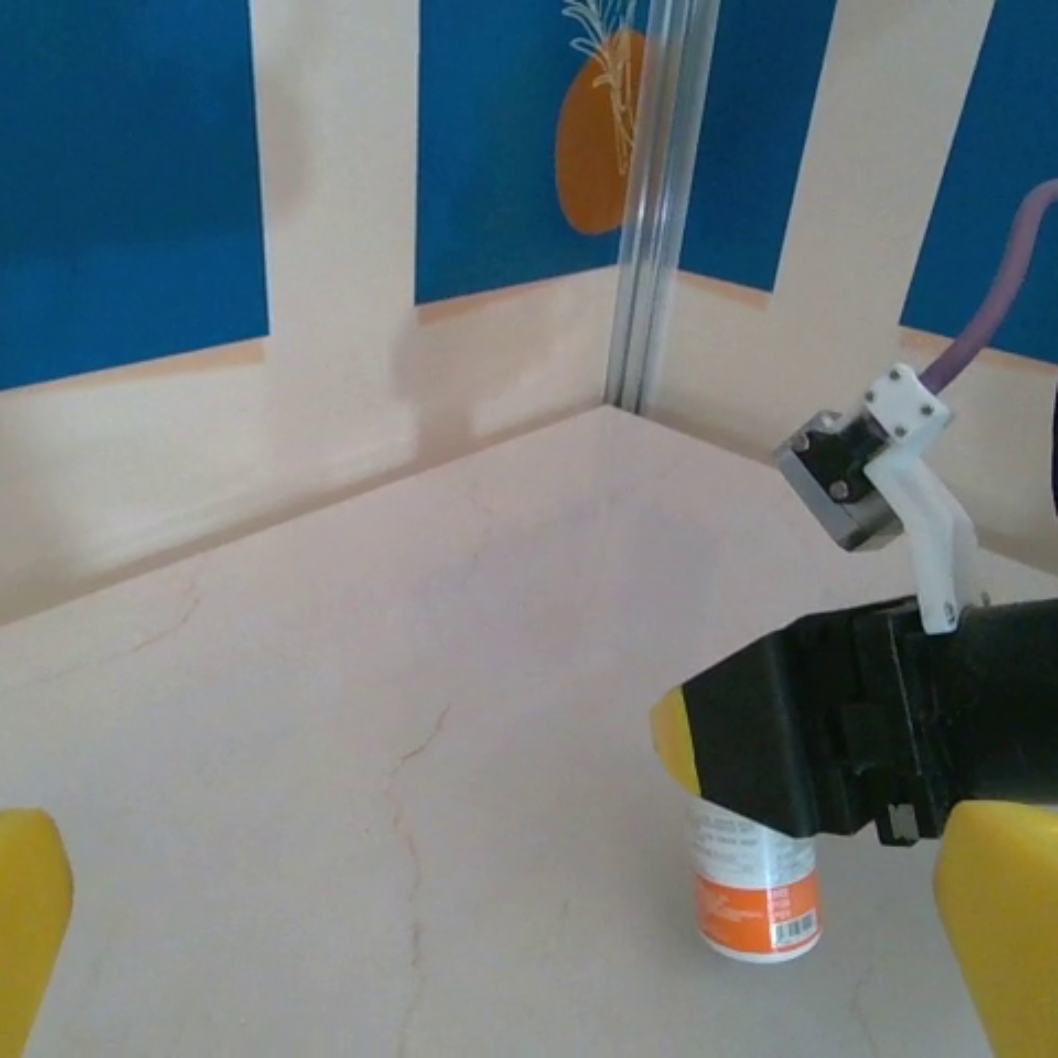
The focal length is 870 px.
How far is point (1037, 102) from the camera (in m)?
0.578
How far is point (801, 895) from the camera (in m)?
0.286
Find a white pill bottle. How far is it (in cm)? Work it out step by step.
Pixel: (757, 871)
Opposite edges: (694, 883), (817, 875)
Span in pixels = √((817 - 694)² + (883 - 875)²) = 123 px
Physical span ≈ 4.1 cm
Distance from the camera = focal length × physical span / span in pixels = 870 × 4.1 / 123 = 29.0 cm
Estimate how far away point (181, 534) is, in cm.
57.1
